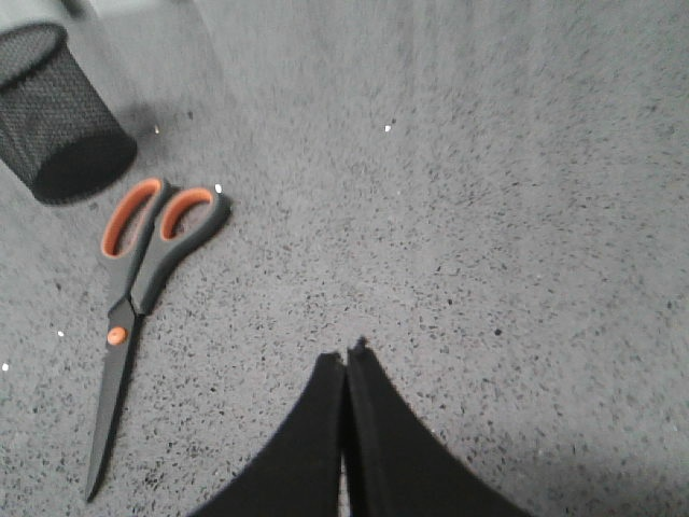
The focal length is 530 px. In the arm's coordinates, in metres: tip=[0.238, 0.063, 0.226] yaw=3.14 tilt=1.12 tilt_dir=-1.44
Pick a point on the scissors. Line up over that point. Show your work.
Scissors: pixel (140, 268)
Where the gripper would land: below the image
Gap right in the image ≈ -0.149 m
Gap up in the image ≈ 0.149 m
Image right, in the arm's axes = (cos(yaw), sin(yaw)) = (cos(3.14), sin(3.14)) = (-1.000, 0.002)
Image up, in the arm's axes = (-sin(yaw), cos(yaw)) = (-0.002, -1.000)
Move = gap right * image right + gap up * image up = -0.149 * (-1.000, 0.002) + 0.149 * (-0.002, -1.000) = (0.149, -0.149) m
New position = tip + move = (0.238, 0.063) + (0.149, -0.149) = (0.387, -0.086) m
Length of the move = sqrt(0.149^2 + (-0.149)^2) = 0.211 m
Already lined up (within 0.02 m)? 0.211 >= 0.02, so no
